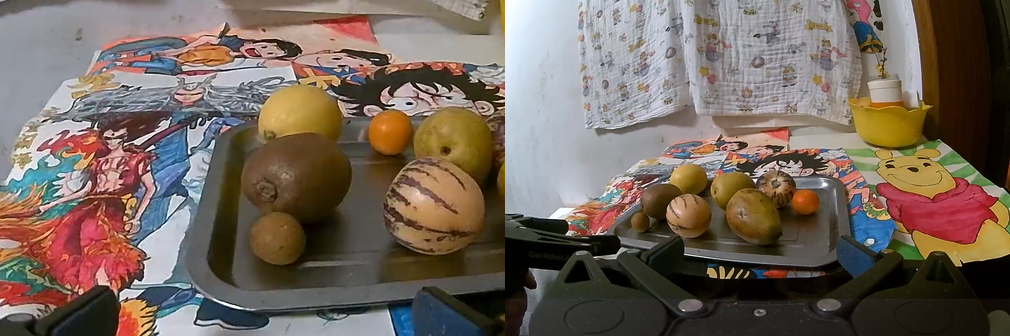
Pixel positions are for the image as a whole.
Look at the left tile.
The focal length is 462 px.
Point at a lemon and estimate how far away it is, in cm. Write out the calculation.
Position in the image: (299, 114)
Opposite edges: (260, 111), (341, 112)
Apparent size = sqrt((341 - 260)**2 + (112 - 111)**2) = 81 px
Real size ~ 5.7 cm
Distance from the camera = focal length * real size / apparent size = 462 * 5.7 / 81 = 32.5 cm
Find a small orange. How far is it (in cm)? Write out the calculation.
Position in the image: (390, 133)
Opposite edges: (390, 111), (390, 156)
Apparent size = 156 - 111 = 45 px
Real size ~ 3.3 cm
Distance from the camera = focal length * real size / apparent size = 462 * 3.3 / 45 = 33.9 cm
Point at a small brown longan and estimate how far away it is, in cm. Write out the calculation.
Position in the image: (278, 237)
Opposite edges: (249, 235), (305, 242)
Apparent size = sqrt((305 - 249)**2 + (242 - 235)**2) = 56 px
Real size ~ 2.8 cm
Distance from the camera = focal length * real size / apparent size = 462 * 2.8 / 56 = 23.1 cm
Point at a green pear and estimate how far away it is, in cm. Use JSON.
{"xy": [452, 137], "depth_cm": 26.2}
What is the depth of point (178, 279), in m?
0.234
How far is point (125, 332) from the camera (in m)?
0.202
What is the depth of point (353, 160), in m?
0.330
